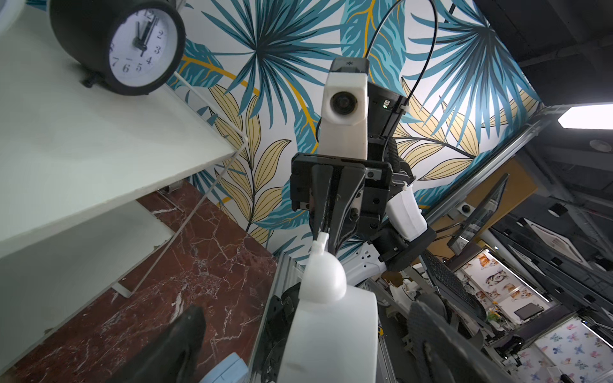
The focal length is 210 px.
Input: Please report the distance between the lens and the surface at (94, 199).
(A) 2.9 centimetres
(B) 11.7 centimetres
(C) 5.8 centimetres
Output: (B) 11.7 centimetres
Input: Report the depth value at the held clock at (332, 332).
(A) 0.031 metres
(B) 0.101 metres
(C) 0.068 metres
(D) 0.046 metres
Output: (B) 0.101 metres
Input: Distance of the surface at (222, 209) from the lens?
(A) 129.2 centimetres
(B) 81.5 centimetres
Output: (B) 81.5 centimetres
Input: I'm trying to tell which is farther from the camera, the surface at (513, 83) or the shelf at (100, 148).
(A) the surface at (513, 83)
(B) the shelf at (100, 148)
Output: (A) the surface at (513, 83)
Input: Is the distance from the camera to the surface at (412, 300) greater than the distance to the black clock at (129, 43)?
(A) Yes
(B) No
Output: (A) Yes
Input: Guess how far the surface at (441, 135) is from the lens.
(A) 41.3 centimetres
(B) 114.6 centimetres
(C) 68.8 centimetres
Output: (C) 68.8 centimetres
